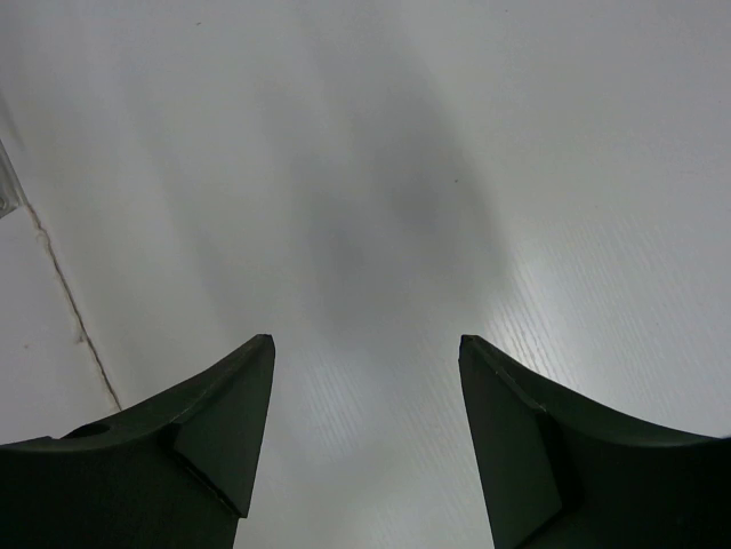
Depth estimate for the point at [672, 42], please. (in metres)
0.283
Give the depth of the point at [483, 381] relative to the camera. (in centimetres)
12.1
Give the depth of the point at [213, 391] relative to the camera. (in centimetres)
9.6
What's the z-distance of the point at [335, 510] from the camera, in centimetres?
34.6
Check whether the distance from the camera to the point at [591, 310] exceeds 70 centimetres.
no
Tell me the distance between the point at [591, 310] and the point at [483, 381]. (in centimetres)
21.5
